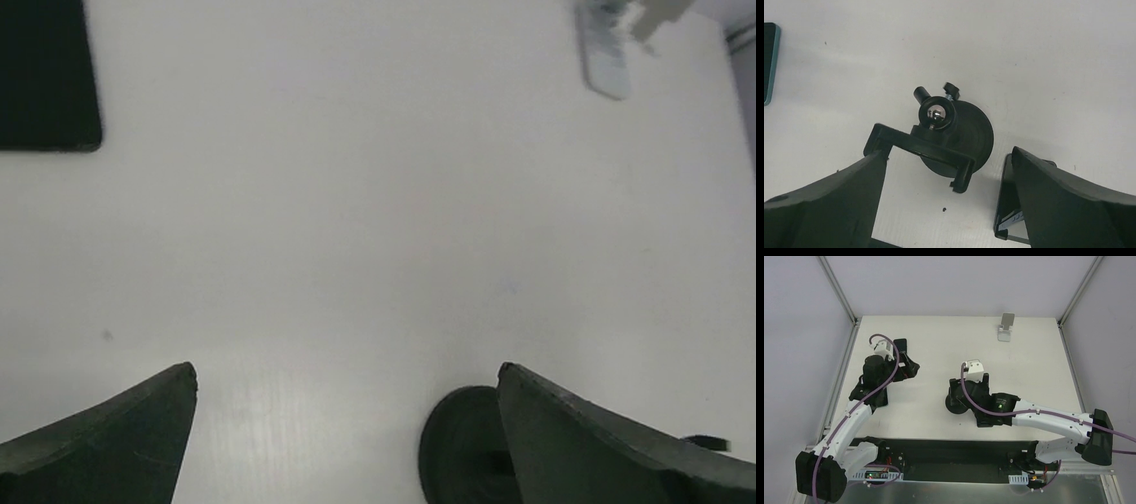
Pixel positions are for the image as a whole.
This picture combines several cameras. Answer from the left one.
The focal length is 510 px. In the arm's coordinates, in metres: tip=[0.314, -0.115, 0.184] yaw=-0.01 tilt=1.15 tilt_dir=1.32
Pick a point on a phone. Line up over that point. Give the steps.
Phone: at (23, 75)
Going straight down, the gripper lands at: (209, 395)
Gap right in the image ~ -0.114 m
Gap up in the image ~ 0.173 m
Image right, in the arm's axes = (cos(yaw), sin(yaw)) = (cos(-0.01), sin(-0.01)) = (1.000, -0.010)
Image up, in the arm's axes = (-sin(yaw), cos(yaw)) = (0.010, 1.000)
Move = gap right * image right + gap up * image up = -0.114 * (1.000, -0.010) + 0.173 * (0.010, 1.000) = (-0.112, 0.174) m
Goal = tip + move = (0.314, -0.115) + (-0.112, 0.174) = (0.202, 0.059) m
Distance to move = sqrt((-0.112)**2 + 0.174**2) = 0.207 m
Lined up to begin with (within 0.02 m)? 0.207 >= 0.02, so no
